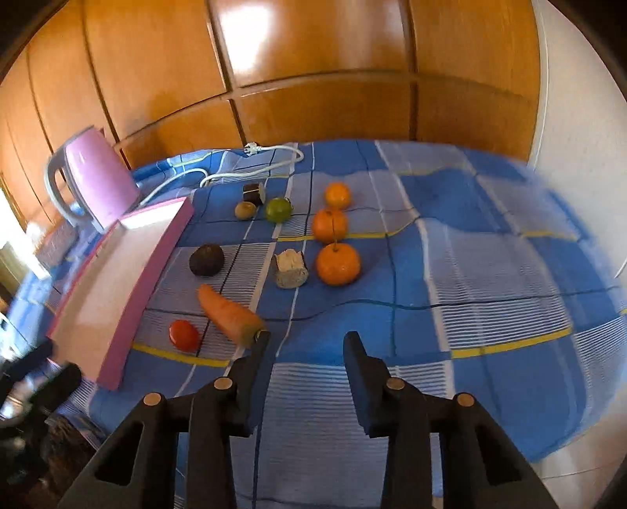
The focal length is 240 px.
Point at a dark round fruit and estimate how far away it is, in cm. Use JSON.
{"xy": [207, 259], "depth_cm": 24.4}
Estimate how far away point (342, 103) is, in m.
0.41
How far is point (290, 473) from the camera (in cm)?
11.2
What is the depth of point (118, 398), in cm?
15.3
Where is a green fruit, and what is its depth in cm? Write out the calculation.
Pixel: (279, 207)
Edges: (278, 197), (278, 222)
Size in the image = 222 - 197 = 25 px
True size ≈ 3.1 cm
Distance = focal length × true size / size in the image = 240 × 3.1 / 25 = 29.8 cm
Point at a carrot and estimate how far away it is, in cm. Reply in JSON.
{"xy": [236, 320], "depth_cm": 17.8}
